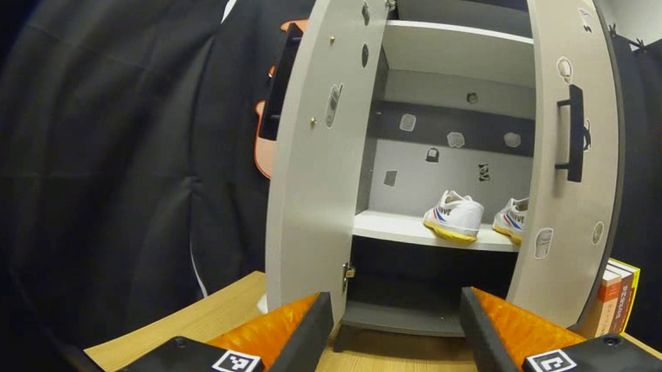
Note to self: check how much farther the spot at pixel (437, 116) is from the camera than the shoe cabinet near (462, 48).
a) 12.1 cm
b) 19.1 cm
b

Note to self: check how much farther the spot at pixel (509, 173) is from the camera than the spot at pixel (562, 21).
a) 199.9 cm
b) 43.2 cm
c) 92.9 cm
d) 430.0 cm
b

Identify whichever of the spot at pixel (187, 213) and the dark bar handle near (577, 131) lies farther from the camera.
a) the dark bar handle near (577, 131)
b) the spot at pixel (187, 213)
b

